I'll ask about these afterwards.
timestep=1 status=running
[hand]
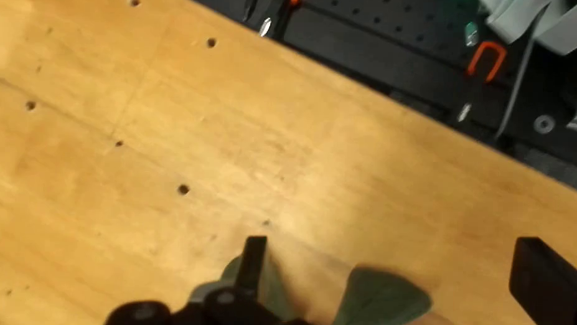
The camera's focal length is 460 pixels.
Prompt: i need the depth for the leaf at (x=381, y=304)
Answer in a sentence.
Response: The camera is 35.6 cm from the leaf at (x=381, y=304).

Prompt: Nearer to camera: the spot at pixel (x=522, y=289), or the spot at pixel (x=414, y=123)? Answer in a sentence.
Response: Pretty sure it's the spot at pixel (x=522, y=289).

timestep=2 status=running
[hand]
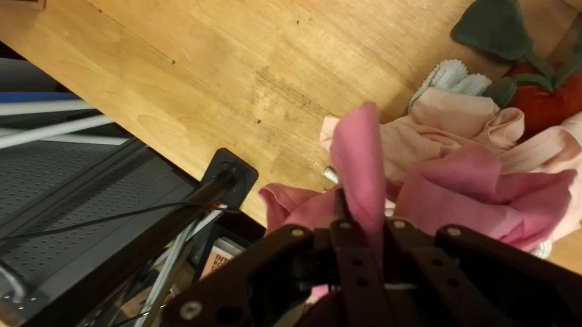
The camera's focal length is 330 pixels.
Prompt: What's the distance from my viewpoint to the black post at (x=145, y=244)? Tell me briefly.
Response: Roughly 33.1 cm.

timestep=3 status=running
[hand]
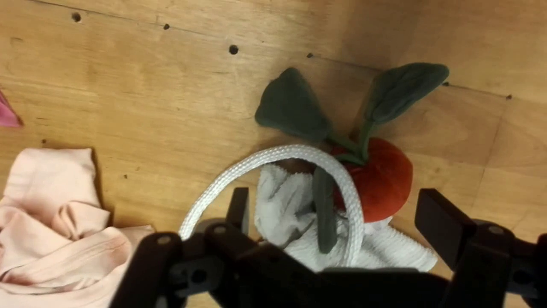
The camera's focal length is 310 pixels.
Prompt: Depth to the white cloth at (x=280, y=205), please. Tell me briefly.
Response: Somewhere near 31.2 cm.

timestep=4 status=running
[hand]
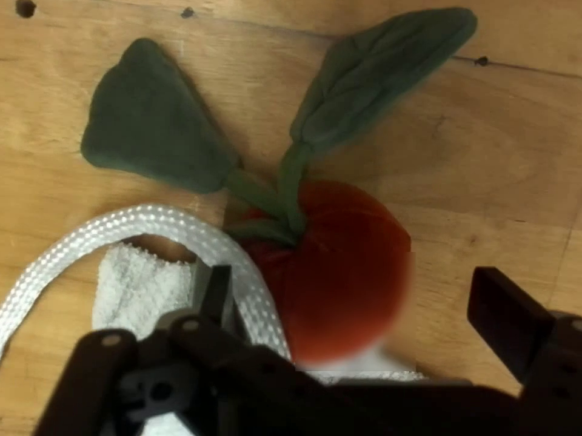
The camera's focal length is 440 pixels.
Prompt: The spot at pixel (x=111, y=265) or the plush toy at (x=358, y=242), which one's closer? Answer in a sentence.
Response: The plush toy at (x=358, y=242) is the nearer one.

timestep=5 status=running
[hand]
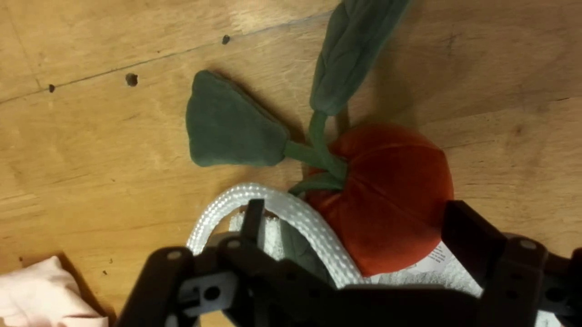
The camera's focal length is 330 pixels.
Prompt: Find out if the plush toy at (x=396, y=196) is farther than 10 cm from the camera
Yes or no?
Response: yes

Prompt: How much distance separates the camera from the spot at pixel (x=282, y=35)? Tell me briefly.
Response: Maybe 20.6 cm.

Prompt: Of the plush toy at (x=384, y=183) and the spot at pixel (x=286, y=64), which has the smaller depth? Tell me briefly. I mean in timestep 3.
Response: The plush toy at (x=384, y=183).

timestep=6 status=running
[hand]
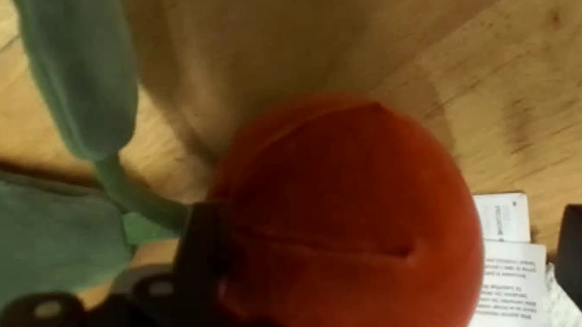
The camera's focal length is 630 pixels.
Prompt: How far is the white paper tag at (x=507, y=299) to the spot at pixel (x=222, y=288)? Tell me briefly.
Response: approx 11.1 cm

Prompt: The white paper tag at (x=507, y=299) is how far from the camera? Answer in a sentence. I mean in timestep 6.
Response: The white paper tag at (x=507, y=299) sits about 21.6 cm away.

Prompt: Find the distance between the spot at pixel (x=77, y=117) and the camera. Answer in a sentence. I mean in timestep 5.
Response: Its depth is about 25.9 cm.

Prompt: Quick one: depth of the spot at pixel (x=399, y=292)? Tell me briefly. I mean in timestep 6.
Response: About 15.0 cm from the camera.

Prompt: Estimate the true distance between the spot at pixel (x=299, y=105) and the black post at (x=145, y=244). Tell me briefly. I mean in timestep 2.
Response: About 25.7 cm.

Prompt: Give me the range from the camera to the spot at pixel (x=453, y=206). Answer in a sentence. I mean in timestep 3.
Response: I'd say 13.5 cm.

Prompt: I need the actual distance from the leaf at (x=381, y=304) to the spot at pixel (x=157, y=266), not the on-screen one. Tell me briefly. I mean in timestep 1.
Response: Looks like 19.2 cm.

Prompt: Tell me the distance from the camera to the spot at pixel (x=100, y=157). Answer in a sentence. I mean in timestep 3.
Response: The depth is 34.3 cm.

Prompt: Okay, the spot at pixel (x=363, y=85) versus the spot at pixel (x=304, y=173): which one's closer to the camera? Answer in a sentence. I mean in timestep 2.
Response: The spot at pixel (x=363, y=85) sits closer.

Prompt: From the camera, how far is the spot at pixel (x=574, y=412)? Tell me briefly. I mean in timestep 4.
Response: Around 8.1 cm.

